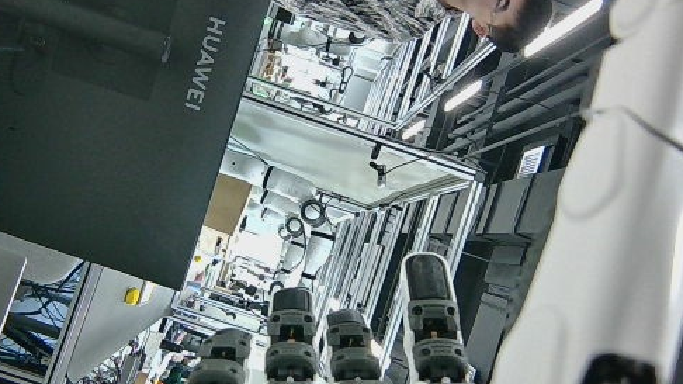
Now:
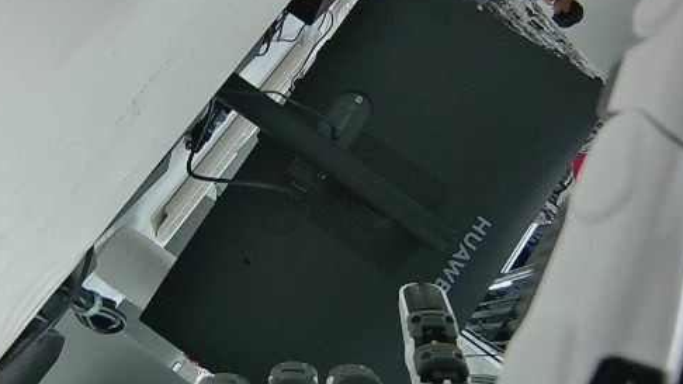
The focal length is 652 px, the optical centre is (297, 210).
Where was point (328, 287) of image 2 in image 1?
[91, 129]
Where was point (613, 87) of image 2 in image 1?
on the gripper
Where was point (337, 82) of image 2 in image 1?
out of view
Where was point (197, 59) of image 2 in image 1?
out of view
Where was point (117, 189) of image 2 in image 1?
out of view
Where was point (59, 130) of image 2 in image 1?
out of view
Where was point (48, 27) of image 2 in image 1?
out of view
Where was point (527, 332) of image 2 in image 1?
on the gripper
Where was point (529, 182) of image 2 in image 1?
out of view
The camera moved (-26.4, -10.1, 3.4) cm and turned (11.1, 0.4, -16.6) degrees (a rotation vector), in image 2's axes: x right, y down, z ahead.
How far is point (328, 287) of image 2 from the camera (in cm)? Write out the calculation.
In image 1: (91, 129)
Lens distortion: small
Without the rotation = (91, 129) rotated by (-11.1, -0.4, 16.6) degrees = (102, 199)
Shift in x = 102 - 328 = -226 px
Pixels from centre = 102 - 297 = -195 px
Depth = (focal length · move right - pixels from centre · move ahead) / shift = (652 · (-26.4) - (-195) · 3.4) / (-226) = (-17212.8 - (-663)) / (-226) = -16549.8 / (-226) = 73.2 cm
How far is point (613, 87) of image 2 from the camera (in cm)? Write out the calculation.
In image 1: it moves with the camera, so can't triangulate
Estimated depth ≈ 8.7 cm
